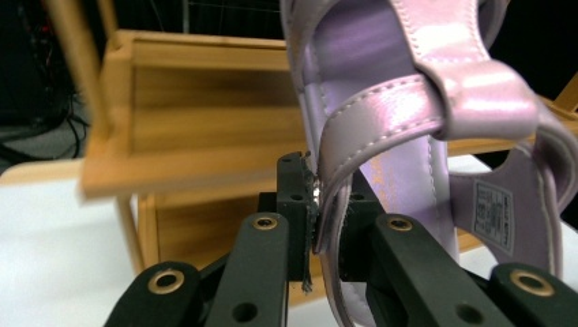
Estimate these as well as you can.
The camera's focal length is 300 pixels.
1. Camera distance of the point at 224,78? Roughly is fine.
10 inches
2. Checking: how far is the strap seen at 381,128 from my camera right now? Roughly is fine.
3 inches
3. Where along the depth axis is the point at 173,200, counting from the camera? Roughly is fine.
15 inches
4. Which of the point at 198,56 and the point at 330,184 is the camera farther from?
The point at 198,56
5. Could you work out the distance between the strap seen at 381,128 and the point at 40,100? Roughly is fine.
67 inches
6. Can you measure the point at 112,285 to the point at 198,56? Roughly is fine.
9 inches
7. So is the point at 112,285 further from the camera than 7 inches, would you say?
Yes
8. If I'm looking through this camera, how far away is the point at 416,235? Roughly is fine.
3 inches
